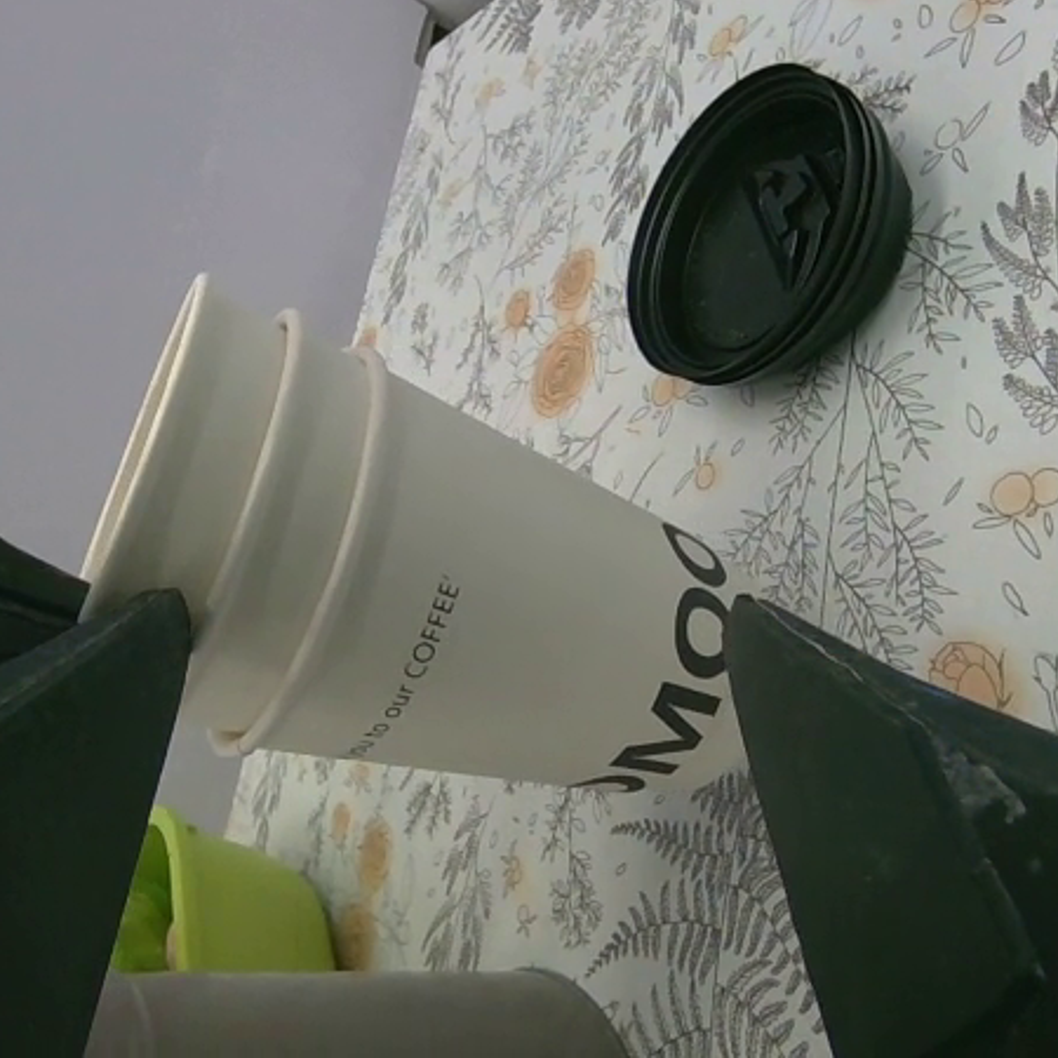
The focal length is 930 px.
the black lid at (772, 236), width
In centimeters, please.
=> around 9 centimeters
